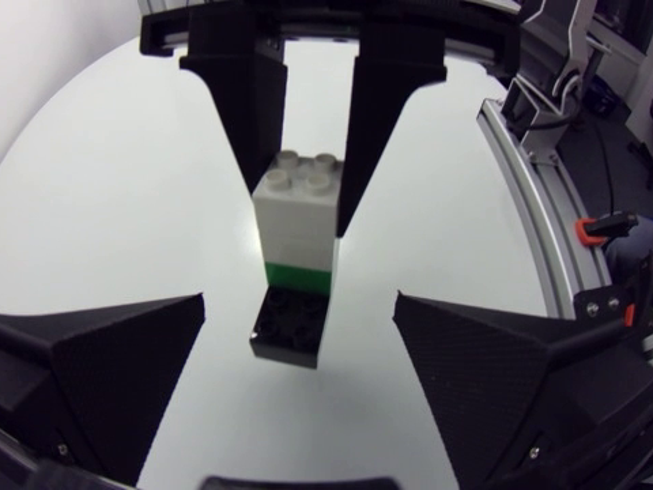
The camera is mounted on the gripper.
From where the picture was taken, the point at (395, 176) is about 315 mm away.
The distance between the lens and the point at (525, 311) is 244 mm.
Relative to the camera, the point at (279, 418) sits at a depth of 202 mm.
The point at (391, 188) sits 306 mm from the camera.
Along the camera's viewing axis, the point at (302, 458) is 188 mm out.
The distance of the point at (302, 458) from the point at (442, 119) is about 405 mm.
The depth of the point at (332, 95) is 383 mm.
